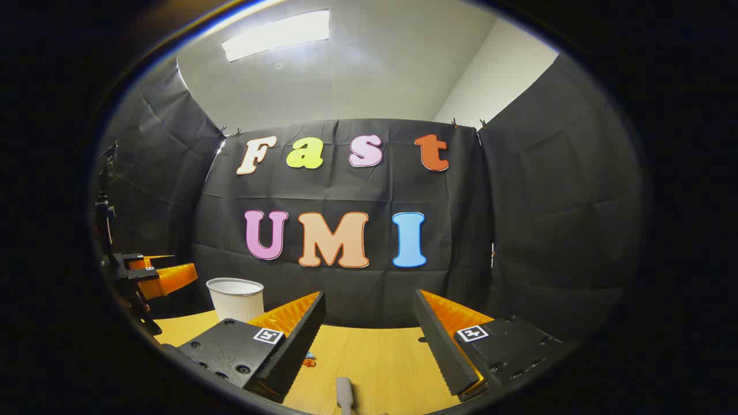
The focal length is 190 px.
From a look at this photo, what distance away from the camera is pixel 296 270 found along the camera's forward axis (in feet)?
2.040

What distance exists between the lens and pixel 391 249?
0.654 metres

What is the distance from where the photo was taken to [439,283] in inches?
24.75

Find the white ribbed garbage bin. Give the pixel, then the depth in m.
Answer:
(236, 297), 0.396 m

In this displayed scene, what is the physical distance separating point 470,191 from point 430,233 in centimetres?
29.6

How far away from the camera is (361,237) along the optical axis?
65.6 centimetres

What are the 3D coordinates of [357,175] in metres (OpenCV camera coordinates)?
(-0.049, -0.166, 0.724)

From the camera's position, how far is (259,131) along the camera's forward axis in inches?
30.11

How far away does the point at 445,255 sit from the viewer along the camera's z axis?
65.6 cm

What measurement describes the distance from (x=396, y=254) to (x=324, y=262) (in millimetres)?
264

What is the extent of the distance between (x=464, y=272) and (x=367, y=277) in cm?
39.2

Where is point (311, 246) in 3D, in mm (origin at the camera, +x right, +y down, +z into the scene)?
(-215, 142, 637)

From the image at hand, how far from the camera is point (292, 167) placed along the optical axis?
716 mm

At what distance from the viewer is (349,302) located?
61.1 cm

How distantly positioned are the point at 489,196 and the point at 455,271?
1.400 feet
